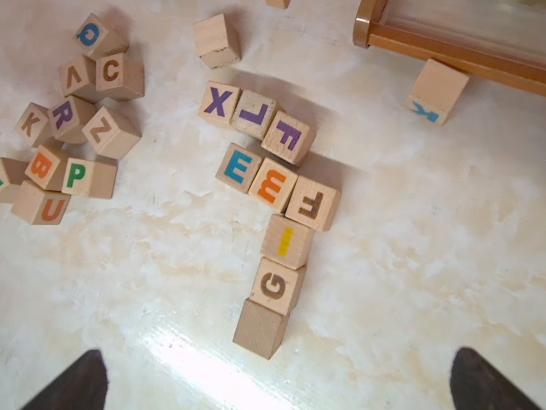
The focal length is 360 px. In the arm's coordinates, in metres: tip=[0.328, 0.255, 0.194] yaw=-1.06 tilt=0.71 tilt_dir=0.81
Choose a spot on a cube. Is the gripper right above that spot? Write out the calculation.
Cube: pixel (217, 43)
Where the gripper would land: (334, 296)
Gap right in the picture ~ -0.088 m
Gap up in the picture ~ 0.187 m
Picture right, in the arm's axes = (cos(yaw), sin(yaw)) = (cos(-1.06), sin(-1.06)) = (0.489, -0.872)
Picture up, in the arm's axes = (-sin(yaw), cos(yaw)) = (0.872, 0.489)
Move = gap right * picture right + gap up * picture up = -0.088 * (0.489, -0.872) + 0.187 * (0.872, 0.489) = (0.120, 0.168) m
Goal = tip + move = (0.328, 0.255) + (0.120, 0.168) = (0.448, 0.423) m
Length of the move = sqrt(0.120**2 + 0.168**2) = 0.206 m
Lined up (within 0.02 m)? 0.206 >= 0.02, so no
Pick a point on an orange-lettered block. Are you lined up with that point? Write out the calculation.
Orange-lettered block: pixel (274, 181)
Where the gripper would land: (334, 296)
Gap right in the picture ~ -0.038 m
Gap up in the picture ~ 0.077 m
Picture right, in the arm's axes = (cos(yaw), sin(yaw)) = (cos(-1.06), sin(-1.06)) = (0.489, -0.872)
Picture up, in the arm's axes = (-sin(yaw), cos(yaw)) = (0.872, 0.489)
Move = gap right * picture right + gap up * picture up = -0.038 * (0.489, -0.872) + 0.077 * (0.872, 0.489) = (0.049, 0.071) m
Goal = tip + move = (0.328, 0.255) + (0.049, 0.071) = (0.377, 0.326) m
Length of the move = sqrt(0.049**2 + 0.071**2) = 0.086 m
Lined up (within 0.02 m)? 0.086 >= 0.02, so no
